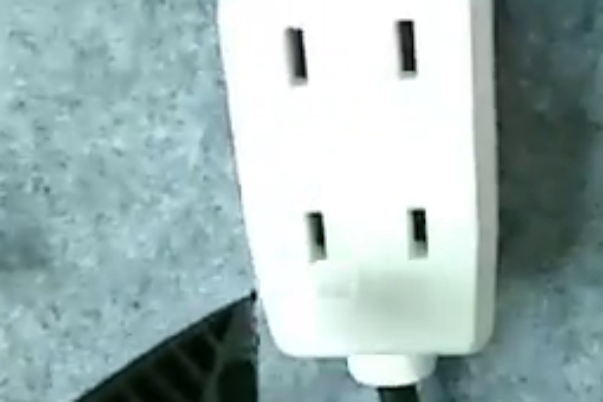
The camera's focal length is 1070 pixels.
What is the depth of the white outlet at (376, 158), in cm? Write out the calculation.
True span ≈ 3.0 cm
Opposite edges: (236, 162), (496, 156)
Apparent span = √((496 - 236)² + (162 - 156)²) = 260 px
Depth = focal length · true span / apparent span = 1070 · 3.0 / 260 = 12.3 cm
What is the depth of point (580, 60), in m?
0.131
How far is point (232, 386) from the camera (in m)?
0.119
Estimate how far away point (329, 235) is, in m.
0.127
